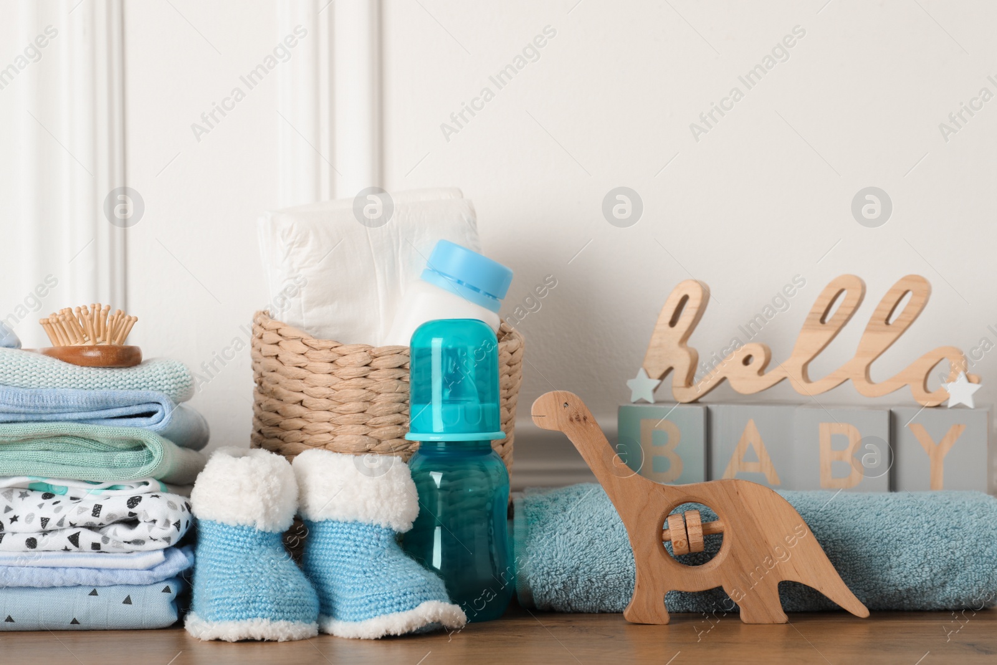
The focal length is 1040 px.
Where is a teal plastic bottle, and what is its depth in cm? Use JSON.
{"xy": [461, 465], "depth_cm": 51.6}
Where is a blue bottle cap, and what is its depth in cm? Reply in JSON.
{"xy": [453, 382], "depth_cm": 51.1}
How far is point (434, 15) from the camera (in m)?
0.685
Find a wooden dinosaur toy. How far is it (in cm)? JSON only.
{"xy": [740, 523], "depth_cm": 50.5}
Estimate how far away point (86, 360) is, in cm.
51.9
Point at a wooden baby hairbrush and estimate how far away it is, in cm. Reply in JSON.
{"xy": [91, 336], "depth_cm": 53.7}
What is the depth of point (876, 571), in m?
0.520
